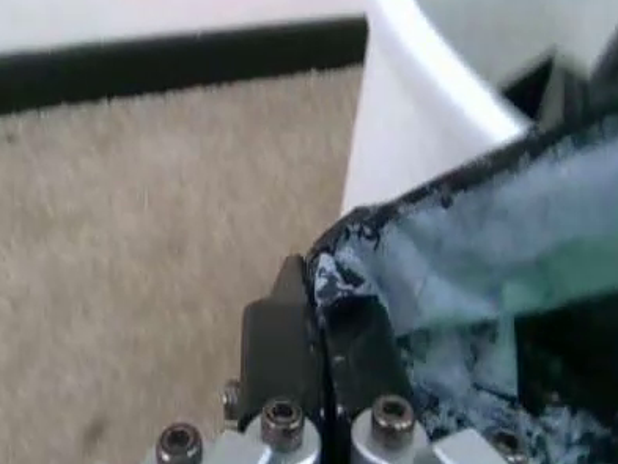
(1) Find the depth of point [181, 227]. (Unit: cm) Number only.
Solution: 46.7
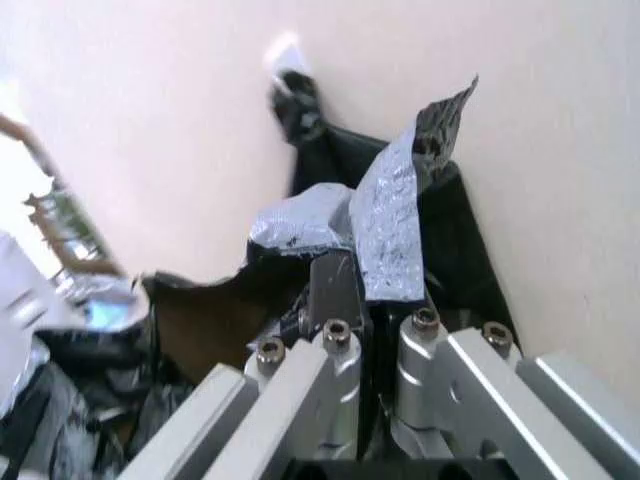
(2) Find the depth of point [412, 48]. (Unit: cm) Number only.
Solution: 36.8
